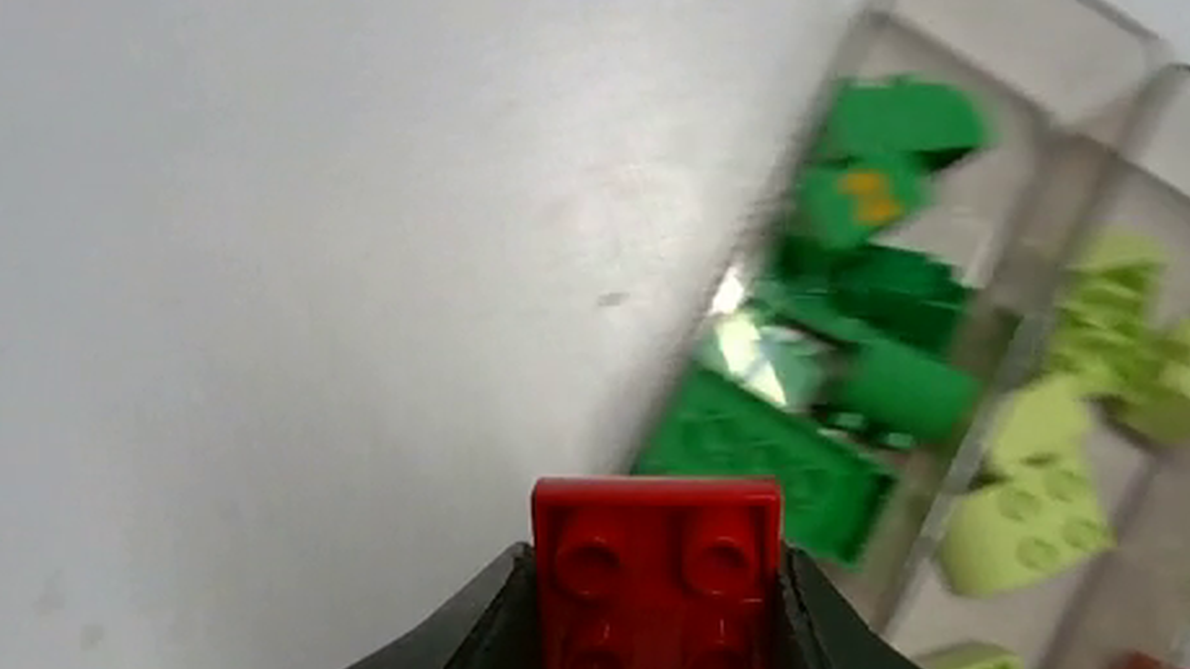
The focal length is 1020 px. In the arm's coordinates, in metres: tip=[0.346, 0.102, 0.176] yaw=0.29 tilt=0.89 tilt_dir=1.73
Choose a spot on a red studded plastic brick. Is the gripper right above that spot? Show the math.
Red studded plastic brick: pixel (654, 566)
Where the gripper would land: (660, 571)
Offset right in the picture ≈ -0.003 m
Offset up in the picture ≈ 0.002 m
Picture right, in the arm's axes = (cos(yaw), sin(yaw)) = (cos(0.29), sin(0.29)) = (0.958, 0.286)
Picture up, in the arm's axes = (-sin(yaw), cos(yaw)) = (-0.286, 0.958)
Move = offset right × picture right + offset up × picture up = -0.003 × (0.958, 0.286) + 0.002 × (-0.286, 0.958) = (-0.003, 0.001) m
Target = tip + move = (0.346, 0.102) + (-0.003, 0.001) = (0.343, 0.103) m
Length of the move = √((-0.003)² + 0.001²) = 0.003 m
Lined up (within 0.02 m)? 0.003 < 0.02, so yes
